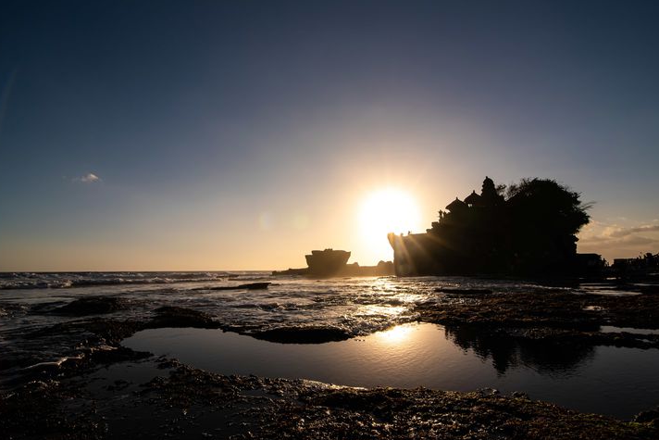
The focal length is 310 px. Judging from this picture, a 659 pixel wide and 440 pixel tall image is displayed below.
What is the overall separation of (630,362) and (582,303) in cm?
956

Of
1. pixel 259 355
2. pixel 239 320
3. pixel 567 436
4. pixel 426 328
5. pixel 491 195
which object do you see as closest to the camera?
pixel 567 436

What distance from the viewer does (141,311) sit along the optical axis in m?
16.5

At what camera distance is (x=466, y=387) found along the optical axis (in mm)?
5216

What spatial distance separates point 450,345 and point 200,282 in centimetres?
5756

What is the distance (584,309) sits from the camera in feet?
40.1

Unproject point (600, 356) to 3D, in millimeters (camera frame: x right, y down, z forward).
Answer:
(5941, 3000, 6652)

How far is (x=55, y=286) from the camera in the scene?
4379cm

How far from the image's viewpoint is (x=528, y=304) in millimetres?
14225

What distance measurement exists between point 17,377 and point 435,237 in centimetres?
6082

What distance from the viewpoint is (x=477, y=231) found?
56.7 meters

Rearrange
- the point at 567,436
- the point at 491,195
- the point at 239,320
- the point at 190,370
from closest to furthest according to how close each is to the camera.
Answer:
the point at 567,436, the point at 190,370, the point at 239,320, the point at 491,195

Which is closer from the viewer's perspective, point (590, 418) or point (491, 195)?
point (590, 418)

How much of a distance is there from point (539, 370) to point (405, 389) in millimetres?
2853

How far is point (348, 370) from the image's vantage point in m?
6.50

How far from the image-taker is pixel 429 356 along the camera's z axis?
7.19 meters

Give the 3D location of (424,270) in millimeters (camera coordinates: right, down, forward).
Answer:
(19311, 10463, 62773)

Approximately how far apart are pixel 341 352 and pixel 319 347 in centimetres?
85

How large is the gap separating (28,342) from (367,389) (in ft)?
35.6

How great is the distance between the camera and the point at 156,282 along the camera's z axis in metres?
54.4

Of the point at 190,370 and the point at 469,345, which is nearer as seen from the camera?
the point at 190,370

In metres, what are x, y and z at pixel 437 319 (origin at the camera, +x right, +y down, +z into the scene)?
(4.14, 3.82, 11.86)

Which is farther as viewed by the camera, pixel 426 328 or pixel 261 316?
pixel 261 316
